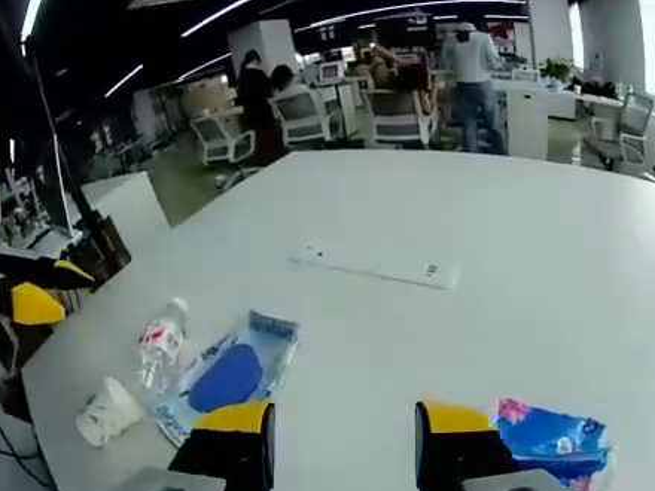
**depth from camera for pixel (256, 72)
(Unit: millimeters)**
3128 millimeters or so.

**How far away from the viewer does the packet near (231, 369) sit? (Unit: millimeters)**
360 millimeters from the camera.

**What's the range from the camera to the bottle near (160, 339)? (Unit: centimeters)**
The camera is 37.0 centimeters from the bottle near (160, 339).

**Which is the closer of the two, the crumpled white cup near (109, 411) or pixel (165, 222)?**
The crumpled white cup near (109, 411) is closest.

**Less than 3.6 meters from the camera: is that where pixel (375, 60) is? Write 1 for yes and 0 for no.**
1

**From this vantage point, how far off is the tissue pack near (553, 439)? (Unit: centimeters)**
The depth is 18.5 centimeters.

